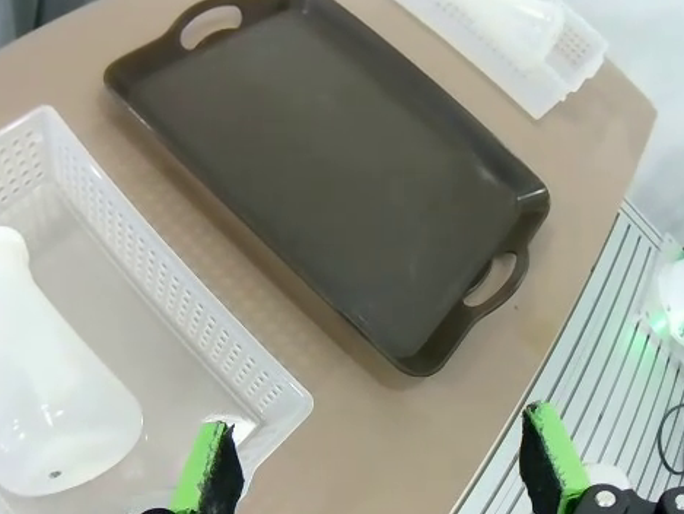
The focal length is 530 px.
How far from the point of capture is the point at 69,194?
1.251 feet

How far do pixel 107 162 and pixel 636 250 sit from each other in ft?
2.718

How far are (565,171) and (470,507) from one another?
414mm

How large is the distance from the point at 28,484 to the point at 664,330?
2.875ft

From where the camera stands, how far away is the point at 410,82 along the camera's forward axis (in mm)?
553

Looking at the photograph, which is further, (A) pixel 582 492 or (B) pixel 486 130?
(B) pixel 486 130

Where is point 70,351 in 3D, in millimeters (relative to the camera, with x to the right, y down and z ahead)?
(-159, 54, 279)

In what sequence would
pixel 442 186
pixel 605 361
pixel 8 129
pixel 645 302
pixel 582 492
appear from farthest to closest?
1. pixel 645 302
2. pixel 605 361
3. pixel 442 186
4. pixel 8 129
5. pixel 582 492

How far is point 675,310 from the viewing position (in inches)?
29.47

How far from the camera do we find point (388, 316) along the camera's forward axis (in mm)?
434

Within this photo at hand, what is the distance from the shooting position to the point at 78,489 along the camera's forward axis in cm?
30.1

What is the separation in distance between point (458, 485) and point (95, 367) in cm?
28.9

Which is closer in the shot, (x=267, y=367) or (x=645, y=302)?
(x=267, y=367)

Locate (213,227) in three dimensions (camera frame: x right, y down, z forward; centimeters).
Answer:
(-10.4, -2.5, 42.1)

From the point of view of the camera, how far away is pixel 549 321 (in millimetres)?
496

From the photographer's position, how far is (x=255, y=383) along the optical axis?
13.27 inches

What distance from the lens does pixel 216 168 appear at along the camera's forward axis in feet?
1.442

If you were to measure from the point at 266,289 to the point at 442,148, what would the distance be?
0.252m

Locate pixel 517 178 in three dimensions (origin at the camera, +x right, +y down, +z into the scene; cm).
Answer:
(18.7, -8.5, 54.1)

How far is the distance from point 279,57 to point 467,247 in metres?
0.273

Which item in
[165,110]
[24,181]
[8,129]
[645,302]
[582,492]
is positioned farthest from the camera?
[645,302]

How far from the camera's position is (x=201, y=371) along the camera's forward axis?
368mm
